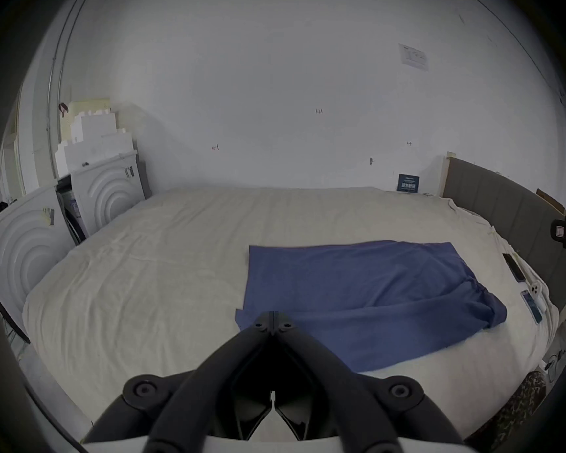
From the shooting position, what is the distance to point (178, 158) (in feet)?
3.643

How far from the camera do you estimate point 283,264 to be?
0.453m

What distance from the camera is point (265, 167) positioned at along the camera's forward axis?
1120mm

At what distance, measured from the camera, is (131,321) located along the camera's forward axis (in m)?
0.268

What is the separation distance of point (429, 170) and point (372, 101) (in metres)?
0.628

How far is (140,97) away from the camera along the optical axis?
0.881 m

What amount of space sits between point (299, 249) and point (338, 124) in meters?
0.864

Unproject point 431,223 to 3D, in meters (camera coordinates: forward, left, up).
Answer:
(0.642, -0.643, 0.018)

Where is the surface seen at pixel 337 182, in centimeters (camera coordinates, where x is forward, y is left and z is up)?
(113.2, -34.9, 28.2)

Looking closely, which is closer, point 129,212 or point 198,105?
point 129,212

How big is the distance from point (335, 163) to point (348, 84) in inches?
19.80

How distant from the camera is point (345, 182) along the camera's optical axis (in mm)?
1129

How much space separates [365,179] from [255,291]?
1038 mm

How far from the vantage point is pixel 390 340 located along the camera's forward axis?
25.9 centimetres

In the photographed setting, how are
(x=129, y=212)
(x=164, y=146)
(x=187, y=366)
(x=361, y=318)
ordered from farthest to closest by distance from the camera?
(x=164, y=146) > (x=129, y=212) > (x=361, y=318) > (x=187, y=366)

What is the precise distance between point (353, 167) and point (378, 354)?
1.062 meters

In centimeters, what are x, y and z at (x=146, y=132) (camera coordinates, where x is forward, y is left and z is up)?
(101.5, 99.6, 70.7)

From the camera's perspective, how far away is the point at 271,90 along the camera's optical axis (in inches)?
35.40

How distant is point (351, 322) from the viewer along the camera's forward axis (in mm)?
303

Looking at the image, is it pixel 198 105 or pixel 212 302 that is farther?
pixel 198 105

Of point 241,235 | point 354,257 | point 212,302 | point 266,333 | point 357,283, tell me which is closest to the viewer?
point 266,333

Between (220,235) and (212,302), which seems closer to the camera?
(212,302)

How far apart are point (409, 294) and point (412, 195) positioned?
0.902 metres
